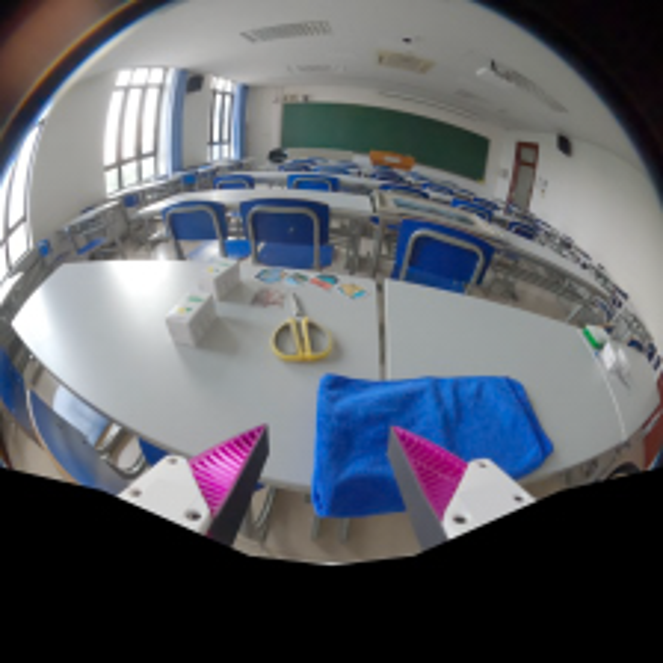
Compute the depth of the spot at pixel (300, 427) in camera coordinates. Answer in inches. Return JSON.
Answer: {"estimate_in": 10.0}
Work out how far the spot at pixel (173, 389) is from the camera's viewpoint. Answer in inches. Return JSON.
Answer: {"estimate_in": 10.5}
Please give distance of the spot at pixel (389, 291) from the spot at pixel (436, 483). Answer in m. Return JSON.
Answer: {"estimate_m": 0.416}
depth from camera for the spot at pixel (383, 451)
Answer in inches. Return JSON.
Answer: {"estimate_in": 8.6}
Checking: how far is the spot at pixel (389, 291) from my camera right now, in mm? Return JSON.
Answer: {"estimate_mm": 475}
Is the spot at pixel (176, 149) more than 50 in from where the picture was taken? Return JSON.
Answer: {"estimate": true}
